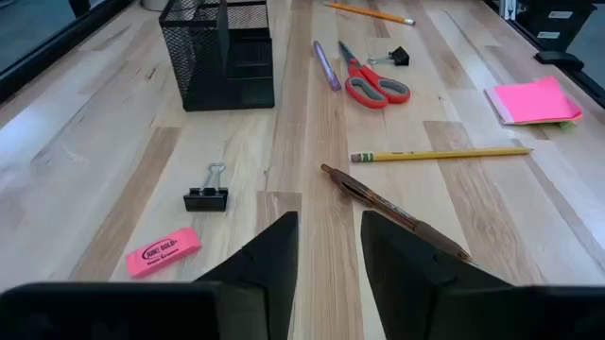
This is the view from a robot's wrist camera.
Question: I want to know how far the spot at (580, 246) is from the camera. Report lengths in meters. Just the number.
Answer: 0.237

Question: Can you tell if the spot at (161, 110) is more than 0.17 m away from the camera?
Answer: yes

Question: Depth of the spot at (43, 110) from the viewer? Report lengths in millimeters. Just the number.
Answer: 345

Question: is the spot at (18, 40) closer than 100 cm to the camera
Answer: no

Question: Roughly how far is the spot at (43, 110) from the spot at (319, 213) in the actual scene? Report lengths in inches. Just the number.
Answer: 13.3

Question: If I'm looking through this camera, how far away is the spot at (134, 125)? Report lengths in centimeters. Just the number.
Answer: 33.1

